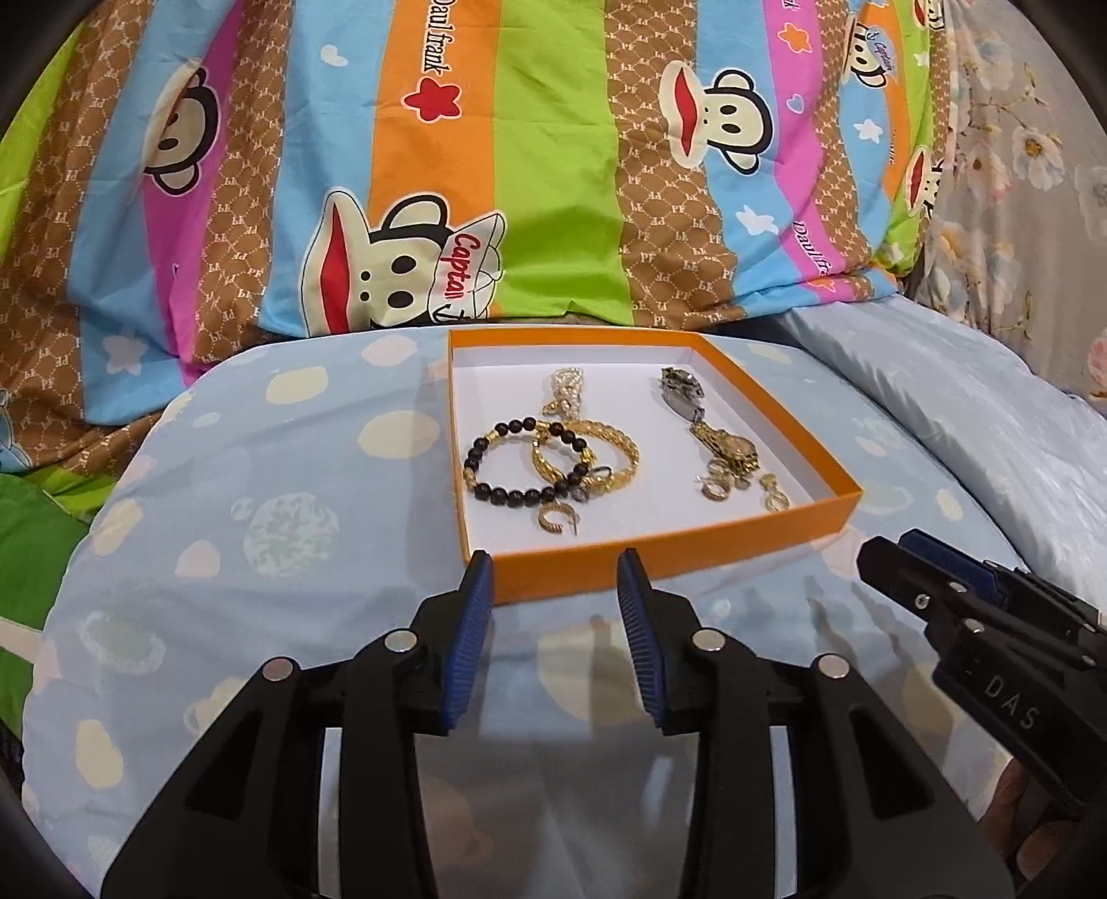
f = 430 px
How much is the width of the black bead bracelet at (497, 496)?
It measures about 6.9 centimeters.
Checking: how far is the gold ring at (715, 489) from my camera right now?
That's 22.7 centimeters.
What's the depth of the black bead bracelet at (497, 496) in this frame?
The black bead bracelet at (497, 496) sits about 20.0 centimeters away.
